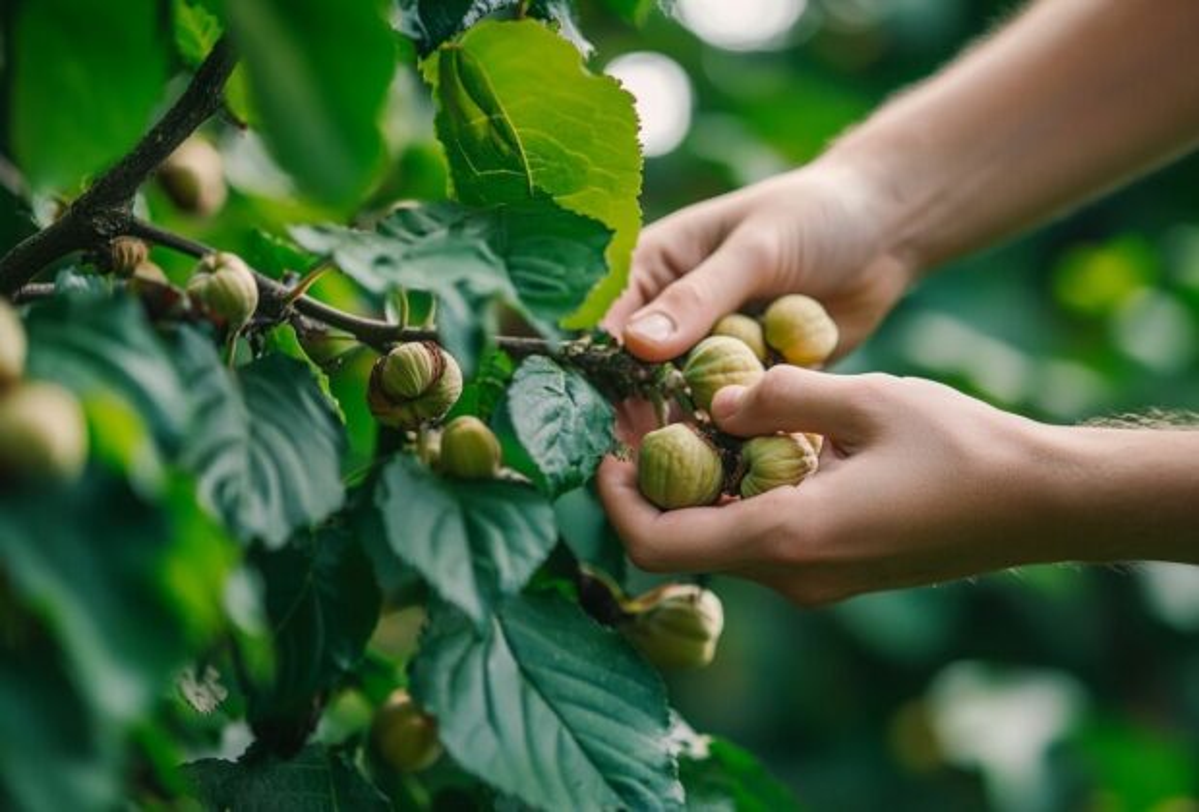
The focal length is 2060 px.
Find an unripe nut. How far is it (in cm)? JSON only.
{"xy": [675, 625], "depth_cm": 58.3}
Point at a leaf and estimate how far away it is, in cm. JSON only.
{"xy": [474, 263], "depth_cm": 46.4}
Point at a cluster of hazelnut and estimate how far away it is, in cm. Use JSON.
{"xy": [739, 366], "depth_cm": 56.4}
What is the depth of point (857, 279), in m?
0.74
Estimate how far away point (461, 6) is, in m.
0.49
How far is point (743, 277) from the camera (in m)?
0.64
